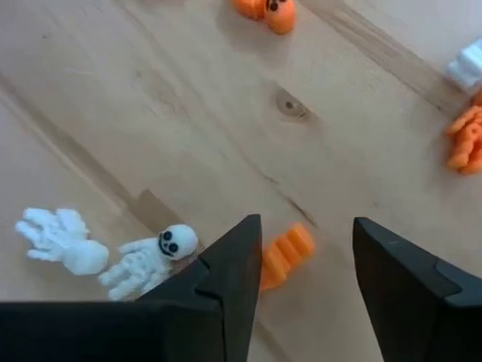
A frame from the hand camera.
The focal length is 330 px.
**Is the claim 'the orange skeleton is not on the left side of the photo' correct?**
Yes

**If I crop the image to keep only what lies left of the gripper, will the orange skeleton still be in the crop?**
No

